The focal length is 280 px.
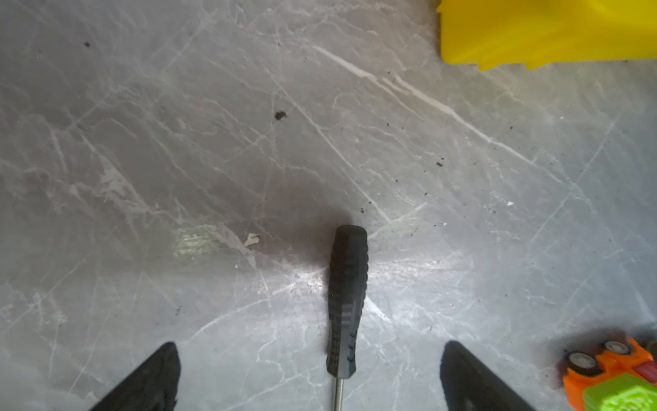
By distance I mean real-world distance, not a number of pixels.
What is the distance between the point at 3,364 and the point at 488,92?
0.908ft

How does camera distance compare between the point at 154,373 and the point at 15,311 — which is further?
the point at 15,311

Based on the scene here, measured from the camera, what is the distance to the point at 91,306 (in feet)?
0.447

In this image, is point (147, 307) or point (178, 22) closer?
point (178, 22)

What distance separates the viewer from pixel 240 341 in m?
0.149

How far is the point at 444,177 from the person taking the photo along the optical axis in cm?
14.6

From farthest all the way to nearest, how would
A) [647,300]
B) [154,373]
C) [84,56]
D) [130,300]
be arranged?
[647,300] → [130,300] → [84,56] → [154,373]

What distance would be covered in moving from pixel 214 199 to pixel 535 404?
0.219 m

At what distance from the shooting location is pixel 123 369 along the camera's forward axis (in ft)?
0.472

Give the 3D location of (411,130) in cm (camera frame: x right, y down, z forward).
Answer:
(4.1, -3.5, 13.9)

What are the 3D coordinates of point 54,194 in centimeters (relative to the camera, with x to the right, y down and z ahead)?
(-12.9, -0.5, 12.5)

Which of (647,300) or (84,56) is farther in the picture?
(647,300)

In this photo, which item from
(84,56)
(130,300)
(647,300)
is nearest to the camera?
(84,56)

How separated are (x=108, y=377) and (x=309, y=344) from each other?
107 mm

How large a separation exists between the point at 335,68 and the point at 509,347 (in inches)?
6.87

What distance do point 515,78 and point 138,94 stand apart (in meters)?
0.180

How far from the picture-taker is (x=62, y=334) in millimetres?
137

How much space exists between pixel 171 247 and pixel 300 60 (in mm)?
105

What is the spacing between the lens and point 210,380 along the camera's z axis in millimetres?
151

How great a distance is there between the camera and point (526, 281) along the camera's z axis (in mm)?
162

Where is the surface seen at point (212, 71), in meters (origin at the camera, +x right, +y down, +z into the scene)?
(-0.053, -0.057, 0.124)

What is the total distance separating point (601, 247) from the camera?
0.536 feet

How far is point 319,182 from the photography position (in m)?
0.139
